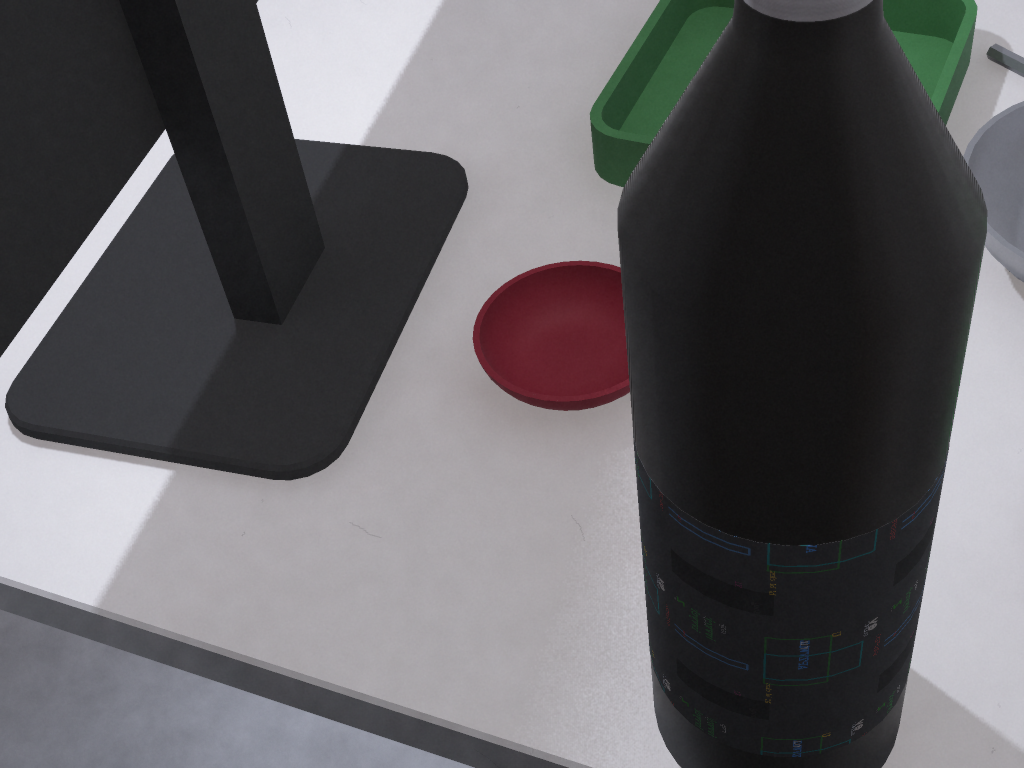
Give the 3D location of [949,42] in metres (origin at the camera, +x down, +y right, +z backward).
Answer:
(-0.186, 0.238, -0.763)

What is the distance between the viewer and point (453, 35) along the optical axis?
0.827 m

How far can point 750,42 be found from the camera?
296mm

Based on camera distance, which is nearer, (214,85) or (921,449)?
(921,449)

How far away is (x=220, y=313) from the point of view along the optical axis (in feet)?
2.199

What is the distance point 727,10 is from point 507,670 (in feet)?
1.457

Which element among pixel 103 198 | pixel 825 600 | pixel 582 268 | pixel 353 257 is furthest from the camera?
pixel 353 257

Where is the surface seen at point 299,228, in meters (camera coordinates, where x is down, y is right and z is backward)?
(-0.074, -0.101, -0.664)

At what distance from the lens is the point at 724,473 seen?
35.5 centimetres

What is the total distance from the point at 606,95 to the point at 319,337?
19.9cm

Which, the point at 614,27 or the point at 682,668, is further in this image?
the point at 614,27

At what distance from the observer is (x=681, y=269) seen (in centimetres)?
32.0

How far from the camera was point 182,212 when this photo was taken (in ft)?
2.383

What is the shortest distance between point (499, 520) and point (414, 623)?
0.191 feet

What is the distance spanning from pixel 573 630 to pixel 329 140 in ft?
1.143

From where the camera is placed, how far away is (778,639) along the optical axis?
0.401m

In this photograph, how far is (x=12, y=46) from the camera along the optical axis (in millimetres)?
487

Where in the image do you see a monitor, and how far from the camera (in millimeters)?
(156,285), 690 millimeters
